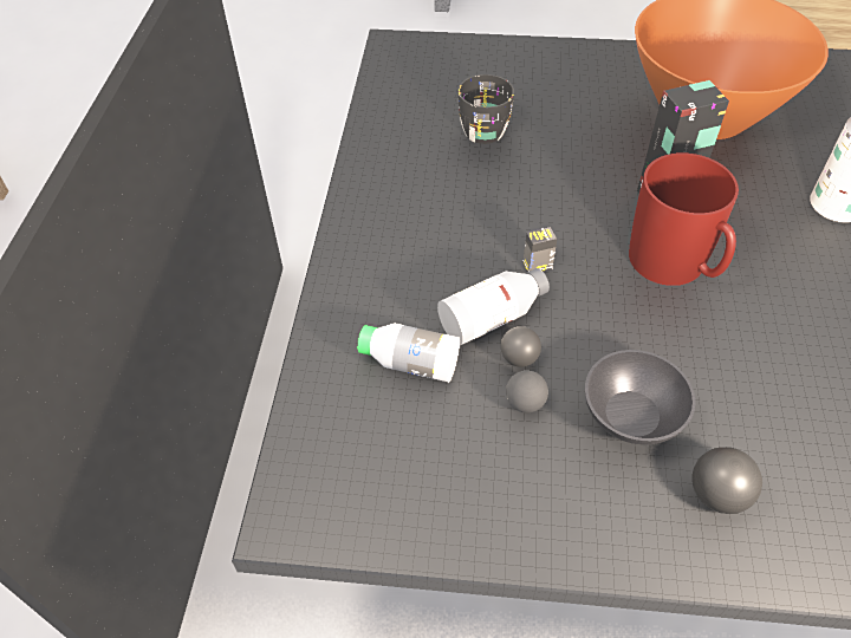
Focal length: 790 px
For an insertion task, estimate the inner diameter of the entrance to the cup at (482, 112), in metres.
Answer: About 0.070 m.
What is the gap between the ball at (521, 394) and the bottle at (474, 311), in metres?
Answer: About 0.065 m.
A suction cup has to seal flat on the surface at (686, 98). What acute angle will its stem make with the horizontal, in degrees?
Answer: About 90 degrees.
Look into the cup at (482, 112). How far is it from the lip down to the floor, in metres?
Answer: About 0.063 m.
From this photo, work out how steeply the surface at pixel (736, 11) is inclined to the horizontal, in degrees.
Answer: About 66 degrees.
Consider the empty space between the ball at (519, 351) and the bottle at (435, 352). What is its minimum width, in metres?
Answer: About 0.044 m.
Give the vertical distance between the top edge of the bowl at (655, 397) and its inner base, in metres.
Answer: About 0.037 m.
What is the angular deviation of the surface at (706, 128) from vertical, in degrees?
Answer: About 0 degrees.
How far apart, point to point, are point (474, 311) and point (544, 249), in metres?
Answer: About 0.130 m.
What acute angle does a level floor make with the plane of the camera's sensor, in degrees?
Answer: About 39 degrees.
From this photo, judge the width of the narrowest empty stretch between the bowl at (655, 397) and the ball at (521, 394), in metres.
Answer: About 0.037 m.
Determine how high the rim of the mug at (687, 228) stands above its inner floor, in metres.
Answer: About 0.111 m.
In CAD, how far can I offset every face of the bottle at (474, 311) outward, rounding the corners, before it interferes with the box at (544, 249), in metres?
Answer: About 0.020 m.
